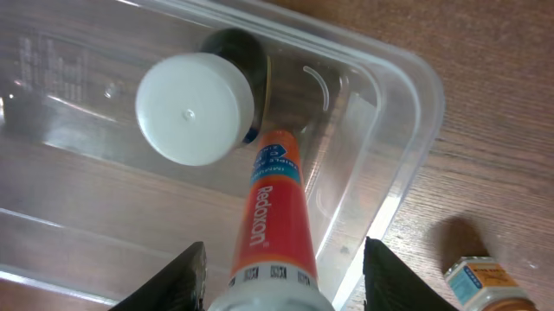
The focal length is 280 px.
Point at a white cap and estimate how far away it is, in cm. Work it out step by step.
Pixel: (195, 108)
Endpoints: (148, 141), (241, 72)
Size in pixels = √((241 − 148)² + (141 − 72)²) = 116 px
True size ≈ 3.2 cm
Distance = focal length × true size ÷ size in pixels = 280 × 3.2 ÷ 116 = 7.7 cm
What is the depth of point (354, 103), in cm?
18.4
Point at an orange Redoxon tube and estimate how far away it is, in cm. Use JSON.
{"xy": [275, 207], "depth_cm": 9.9}
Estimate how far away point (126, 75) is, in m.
0.19
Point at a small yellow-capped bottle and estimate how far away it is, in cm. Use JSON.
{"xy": [485, 281], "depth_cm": 19.7}
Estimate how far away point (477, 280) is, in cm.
20.0
